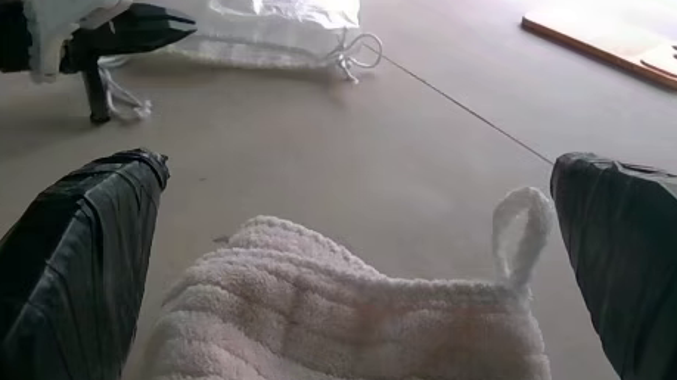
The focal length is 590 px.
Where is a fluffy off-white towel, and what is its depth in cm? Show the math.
Location: (298, 358)
Endpoints: (155, 329), (537, 329)
Apparent size = 537 − 155 = 382 px
Actual size ≈ 13.3 cm
Depth = focal length × actual size ÷ apparent size = 590 × 13.3 ÷ 382 = 20.5 cm
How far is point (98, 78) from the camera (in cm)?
37.3
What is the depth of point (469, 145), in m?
0.365
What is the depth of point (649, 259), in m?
0.072
